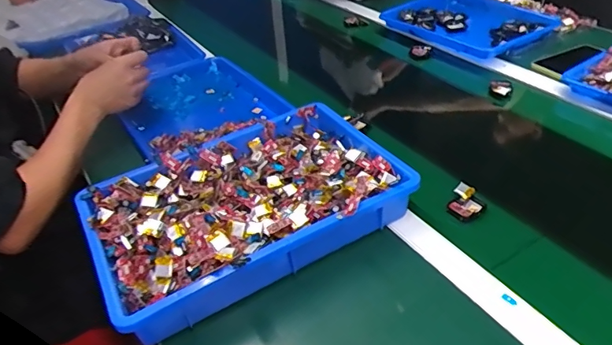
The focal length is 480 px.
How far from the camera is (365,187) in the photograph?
57.9 centimetres

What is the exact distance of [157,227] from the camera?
0.545 m

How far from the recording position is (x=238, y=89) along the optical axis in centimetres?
93.9

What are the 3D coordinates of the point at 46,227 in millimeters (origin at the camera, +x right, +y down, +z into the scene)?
(-401, 85, 750)

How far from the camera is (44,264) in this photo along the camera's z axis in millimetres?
778

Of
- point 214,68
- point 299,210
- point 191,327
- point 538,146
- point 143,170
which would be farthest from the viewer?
point 538,146

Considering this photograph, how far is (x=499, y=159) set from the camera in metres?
1.495

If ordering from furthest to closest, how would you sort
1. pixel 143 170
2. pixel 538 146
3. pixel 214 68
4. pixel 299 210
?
pixel 538 146 > pixel 214 68 > pixel 143 170 > pixel 299 210

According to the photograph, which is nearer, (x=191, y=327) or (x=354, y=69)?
(x=191, y=327)

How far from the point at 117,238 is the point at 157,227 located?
0.142ft

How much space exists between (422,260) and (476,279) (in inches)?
2.46

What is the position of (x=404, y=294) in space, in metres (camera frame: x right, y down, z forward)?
(0.110, 0.137, 0.533)

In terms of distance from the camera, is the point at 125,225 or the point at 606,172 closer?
the point at 125,225

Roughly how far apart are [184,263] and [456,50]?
2.346 feet

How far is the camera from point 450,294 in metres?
0.530

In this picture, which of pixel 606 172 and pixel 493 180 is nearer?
pixel 606 172

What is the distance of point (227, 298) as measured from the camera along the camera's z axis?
514 millimetres

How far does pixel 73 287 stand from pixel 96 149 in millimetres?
243

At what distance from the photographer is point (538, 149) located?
1.432m

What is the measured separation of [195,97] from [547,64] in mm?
683

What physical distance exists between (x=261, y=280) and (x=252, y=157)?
0.701 ft

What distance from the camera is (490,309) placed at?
0.495 meters

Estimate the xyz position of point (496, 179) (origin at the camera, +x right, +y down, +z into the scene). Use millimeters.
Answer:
(611, 24, 1523)
